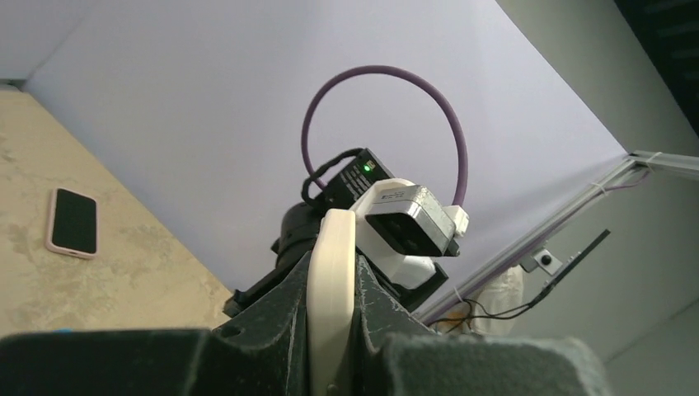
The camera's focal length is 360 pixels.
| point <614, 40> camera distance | 201.8 cm |
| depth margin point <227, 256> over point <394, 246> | 64.7 cm |
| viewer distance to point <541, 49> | 200.8 cm |
